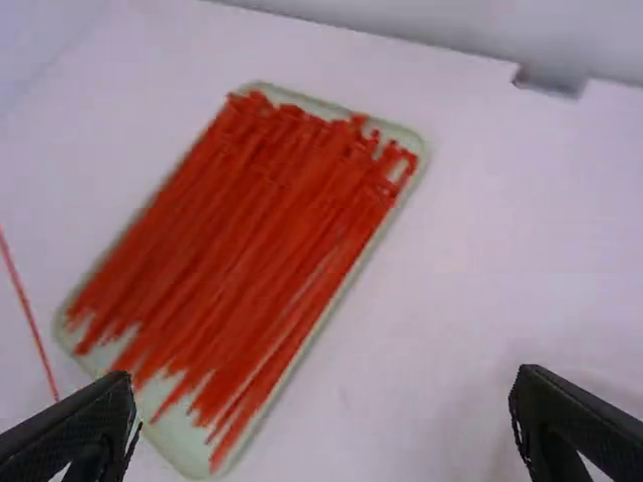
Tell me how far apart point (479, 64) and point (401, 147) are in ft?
0.45

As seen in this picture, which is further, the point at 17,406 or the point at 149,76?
the point at 149,76

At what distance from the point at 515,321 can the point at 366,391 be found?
129 millimetres

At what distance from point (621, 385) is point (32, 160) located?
725mm

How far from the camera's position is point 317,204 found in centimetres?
39.3

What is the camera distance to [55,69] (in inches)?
26.08

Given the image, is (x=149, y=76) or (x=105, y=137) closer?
(x=105, y=137)

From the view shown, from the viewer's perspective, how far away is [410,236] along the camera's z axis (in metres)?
0.36

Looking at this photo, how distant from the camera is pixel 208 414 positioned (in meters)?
0.34

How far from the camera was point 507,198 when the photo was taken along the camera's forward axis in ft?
1.16

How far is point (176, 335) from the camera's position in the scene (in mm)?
376

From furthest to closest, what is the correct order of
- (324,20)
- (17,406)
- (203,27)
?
(203,27)
(324,20)
(17,406)

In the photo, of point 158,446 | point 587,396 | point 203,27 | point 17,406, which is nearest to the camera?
point 587,396

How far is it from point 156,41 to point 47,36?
0.665 ft

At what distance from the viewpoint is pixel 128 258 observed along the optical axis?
43.3cm

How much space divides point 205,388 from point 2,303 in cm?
30.4

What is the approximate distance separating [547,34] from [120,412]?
1.567 ft

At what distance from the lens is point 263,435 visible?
1.056ft

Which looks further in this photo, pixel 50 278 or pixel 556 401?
pixel 50 278

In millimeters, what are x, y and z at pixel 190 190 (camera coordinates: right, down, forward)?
(-148, -57, 450)

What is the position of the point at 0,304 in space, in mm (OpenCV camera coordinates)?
(-379, 75, 464)

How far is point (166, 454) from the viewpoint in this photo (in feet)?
1.10

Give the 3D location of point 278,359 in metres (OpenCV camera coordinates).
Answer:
(-0.037, 0.101, 0.339)
